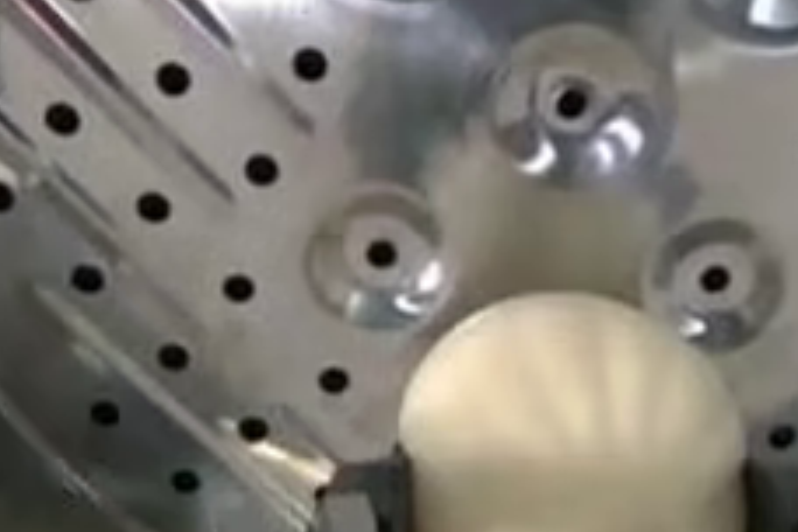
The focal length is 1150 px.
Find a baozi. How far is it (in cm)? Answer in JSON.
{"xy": [572, 439], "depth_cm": 21.5}
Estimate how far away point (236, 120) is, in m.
0.230
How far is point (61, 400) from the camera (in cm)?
25.6
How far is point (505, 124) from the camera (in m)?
0.233
